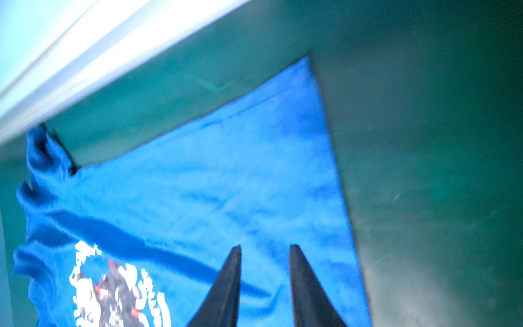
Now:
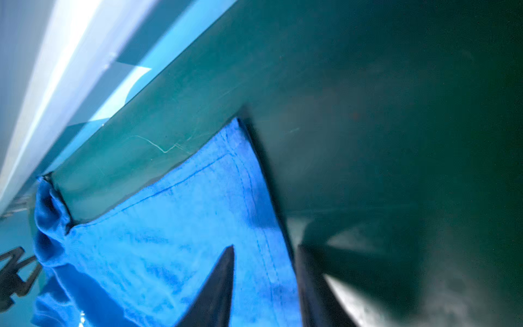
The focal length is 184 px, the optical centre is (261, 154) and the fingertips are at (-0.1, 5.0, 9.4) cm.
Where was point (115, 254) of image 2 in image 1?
[138, 190]
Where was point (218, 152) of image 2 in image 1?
[280, 87]
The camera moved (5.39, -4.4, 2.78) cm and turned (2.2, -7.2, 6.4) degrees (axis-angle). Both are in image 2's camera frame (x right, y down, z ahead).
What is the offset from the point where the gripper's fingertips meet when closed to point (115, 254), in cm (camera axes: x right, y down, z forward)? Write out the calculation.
Same point in image 1: (138, 190)
Lens distortion: small
Corrected for the turn = (138, 190) rotated by (-2.2, 7.2, -6.4) degrees = (173, 206)
Parallax in x = 173 - 115 = 58 px
Pixels from centre = 173 - 261 = -88 px
Depth = (focal length * move right - pixels from centre * move ahead) / parallax = (184 * 5.39 - (-88) * 2.78) / 58 = (991.76 - (-244.64)) / 58 = 1236.4 / 58 = 21.3 cm
Right of the camera ≈ -17.0 cm
Down from the camera ≈ 10.9 cm
Offset = (right, down, depth) - fingertips = (-17.0, 10.9, 21.3) - (-0.1, 5.0, 9.4) = (-16.9, 5.9, 11.9) cm
Would closing now pinch that exact spot? no
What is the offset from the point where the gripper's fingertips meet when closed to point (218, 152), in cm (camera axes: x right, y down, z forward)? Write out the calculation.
Same point in image 1: (280, 87)
Lens distortion: small
Corrected for the turn = (280, 87) rotated by (-2.2, 7.2, -6.4) degrees = (296, 91)
Parallax in x = 296 - 218 = 78 px
Pixels from centre = 296 - 261 = 35 px
Depth = (focal length * move right - pixels from centre * move ahead) / parallax = (184 * 5.39 - 35 * 2.78) / 78 = (991.76 - 97.3) / 78 = 894.46 / 78 = 11.5 cm
Right of the camera = (x - centre x) * depth / focal length = (218 - 261) * 11.5 / 184 = -2.7 cm
Down from the camera = (y - centre y) * depth / focal length = (152 - 154) * 11.5 / 184 = -0.1 cm
Offset = (right, down, depth) - fingertips = (-2.7, -0.1, 11.5) - (-0.1, 5.0, 9.4) = (-2.6, -5.1, 2.1) cm
Would closing now pinch that exact spot? no
